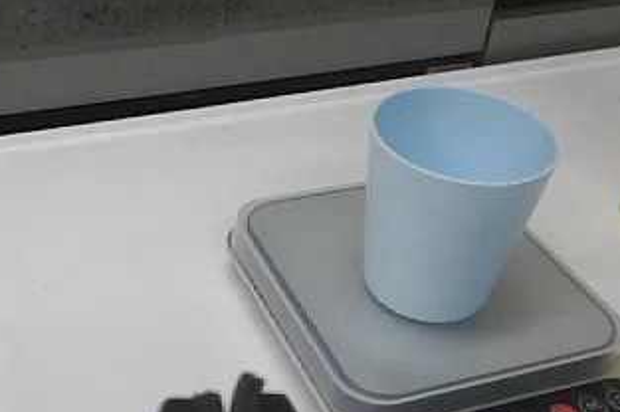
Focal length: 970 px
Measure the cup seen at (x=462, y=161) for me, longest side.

10.0 centimeters

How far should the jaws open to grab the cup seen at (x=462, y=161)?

6.4 centimeters

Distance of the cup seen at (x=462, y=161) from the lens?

43.1 centimeters

